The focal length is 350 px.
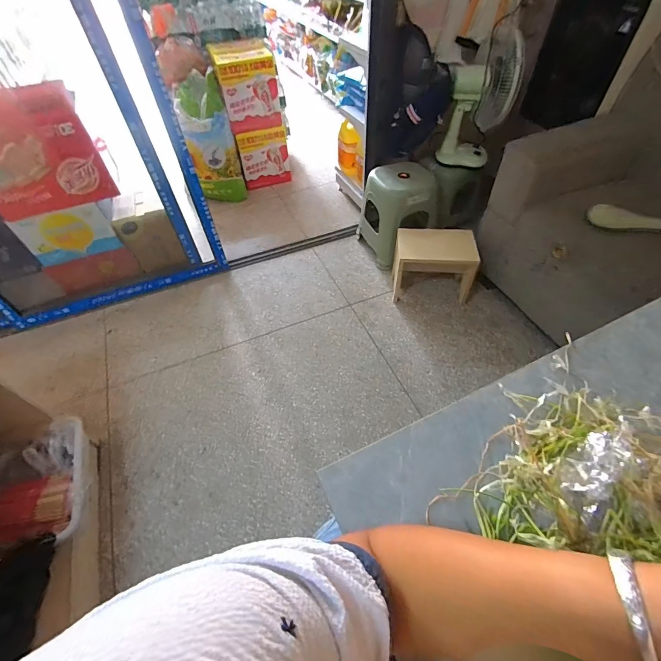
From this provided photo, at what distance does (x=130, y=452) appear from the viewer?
1144mm

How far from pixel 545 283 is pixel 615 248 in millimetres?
250

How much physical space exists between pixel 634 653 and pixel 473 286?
5.011 feet

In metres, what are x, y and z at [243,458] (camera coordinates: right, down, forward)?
(-0.282, 0.417, 1.133)

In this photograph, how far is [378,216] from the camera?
1.610 m

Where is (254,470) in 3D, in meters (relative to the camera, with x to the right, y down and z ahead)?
(-0.244, 0.449, 1.114)

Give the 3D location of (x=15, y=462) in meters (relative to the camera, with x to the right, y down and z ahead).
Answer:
(-0.842, 0.354, 0.931)

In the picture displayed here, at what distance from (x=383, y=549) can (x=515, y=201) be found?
1.455m

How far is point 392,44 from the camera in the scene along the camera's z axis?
4.361 feet

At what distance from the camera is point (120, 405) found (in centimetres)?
123.1

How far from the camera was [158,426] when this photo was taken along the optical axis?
3.879 feet

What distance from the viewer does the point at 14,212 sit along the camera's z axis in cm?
124.1

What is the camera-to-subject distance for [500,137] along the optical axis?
168.7 cm

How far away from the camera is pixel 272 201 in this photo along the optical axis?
203.3 centimetres

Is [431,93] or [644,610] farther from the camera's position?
[431,93]

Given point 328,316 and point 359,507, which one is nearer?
point 359,507

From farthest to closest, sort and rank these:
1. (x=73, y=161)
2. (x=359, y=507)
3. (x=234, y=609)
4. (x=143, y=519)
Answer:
(x=73, y=161) > (x=143, y=519) > (x=359, y=507) > (x=234, y=609)

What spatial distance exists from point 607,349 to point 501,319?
3.592 ft

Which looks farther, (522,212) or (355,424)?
(522,212)

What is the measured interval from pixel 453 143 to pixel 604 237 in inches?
31.18

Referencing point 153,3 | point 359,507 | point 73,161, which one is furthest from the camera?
point 153,3

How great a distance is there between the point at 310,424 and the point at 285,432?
0.089 metres

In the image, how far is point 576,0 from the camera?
122.5cm
